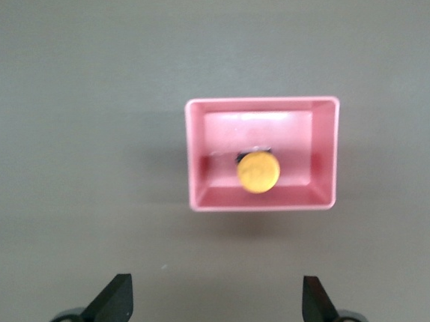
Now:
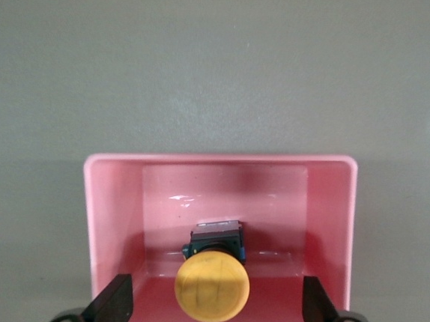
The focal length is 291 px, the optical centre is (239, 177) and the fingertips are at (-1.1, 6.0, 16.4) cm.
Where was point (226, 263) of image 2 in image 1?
[266, 157]
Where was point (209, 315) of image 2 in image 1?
[256, 187]
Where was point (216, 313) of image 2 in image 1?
[260, 185]
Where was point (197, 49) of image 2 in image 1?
[238, 35]
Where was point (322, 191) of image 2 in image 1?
[319, 125]
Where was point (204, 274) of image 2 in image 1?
[254, 163]
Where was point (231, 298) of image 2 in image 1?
[269, 176]
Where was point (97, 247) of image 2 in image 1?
[192, 155]
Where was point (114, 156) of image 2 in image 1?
[200, 100]
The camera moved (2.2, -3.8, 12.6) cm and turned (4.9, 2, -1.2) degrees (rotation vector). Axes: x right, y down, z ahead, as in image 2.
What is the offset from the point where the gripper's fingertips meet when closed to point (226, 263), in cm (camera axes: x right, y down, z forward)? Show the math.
In image 1: (266, 157)
Lens distortion: small
Without the rotation = (266, 157) rotated by (-4.9, -2, 1.2) degrees = (256, 182)
Disparity in y = 182 - 263 = -81 px
Pixels from centre = 182 - 177 = 5 px
Depth = (focal length × move down - pixels from centre × move ahead) / disparity = (291 × (-3.8) - 5 × 12.6) / (-81) = (-1105.8 - 63) / (-81) = -1168.8 / (-81) = 14.4 cm
Right of the camera = (x - centre x) × depth / focal length = (226 - 239) × 14.4 / 291 = -0.6 cm
Down from the camera = (y - centre y) × depth / focal length = (263 - 177) × 14.4 / 291 = 4.3 cm
Offset = (right, down, depth) - fingertips = (-0.6, 4.3, 14.4) - (-1.1, 6.0, 16.4) = (0.5, -1.7, -2.0) cm
Is that point where the fingertips would close? no
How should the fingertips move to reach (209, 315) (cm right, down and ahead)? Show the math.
In image 1: (256, 187)
Lens distortion: small
Without the rotation = (256, 187) rotated by (-4.9, -2, 1.2) degrees = (245, 212)
Disparity in y = 212 - 315 = -103 px
Pixels from centre = 212 - 177 = 35 px
Depth = (focal length × move down - pixels from centre × move ahead) / disparity = (291 × (-3.8) - 35 × 12.6) / (-103) = (-1105.8 - 441) / (-103) = -1546.8 / (-103) = 15.0 cm
Right of the camera = (x - centre x) × depth / focal length = (209 - 239) × 15.0 / 291 = -1.5 cm
Down from the camera = (y - centre y) × depth / focal length = (315 - 177) × 15.0 / 291 = 7.1 cm
Offset = (right, down, depth) - fingertips = (-1.5, 7.1, 15.0) - (-1.1, 6.0, 16.4) = (-0.4, 1.1, -1.4) cm
Is that point where the fingertips would close? maybe
